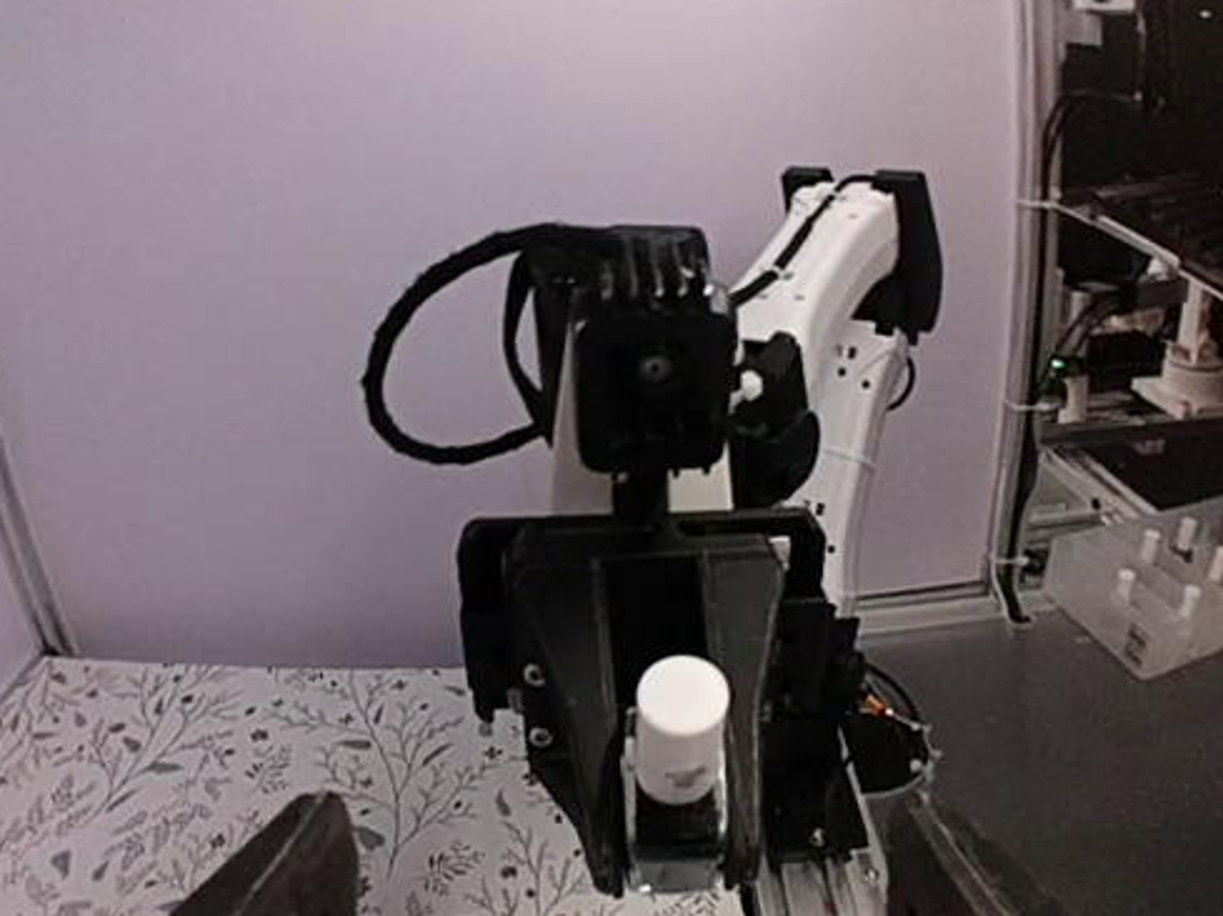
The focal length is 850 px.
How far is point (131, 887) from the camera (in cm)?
47.9
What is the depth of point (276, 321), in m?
0.700
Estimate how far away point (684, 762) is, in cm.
13.9
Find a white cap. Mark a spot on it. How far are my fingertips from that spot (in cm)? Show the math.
Where the fingertips would meet: pixel (620, 843), depth ≈ 9.4 cm
White cap: pixel (684, 697), depth ≈ 13.7 cm
Forward = object depth − fingertip depth = 13.7 − 9.4 = 4.3 cm
Right of the fingertips ≈ 1.1 cm
Down from the fingertips ≈ -0.4 cm
Straight-line distance = √(forward² + right² + down²) = √(4.3² + 1.1² + (-0.4)²) = 4.5 cm
